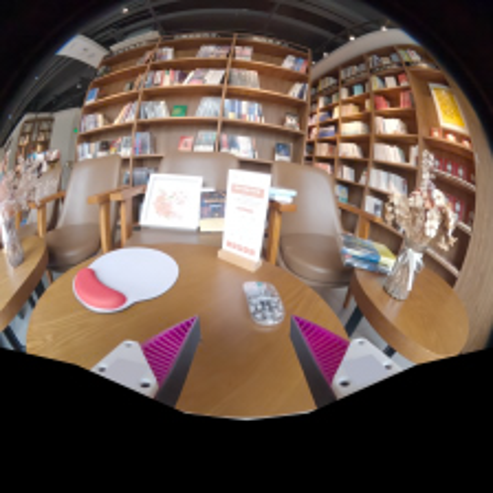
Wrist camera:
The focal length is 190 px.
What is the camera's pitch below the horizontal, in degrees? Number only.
24
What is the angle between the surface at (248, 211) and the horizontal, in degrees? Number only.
89
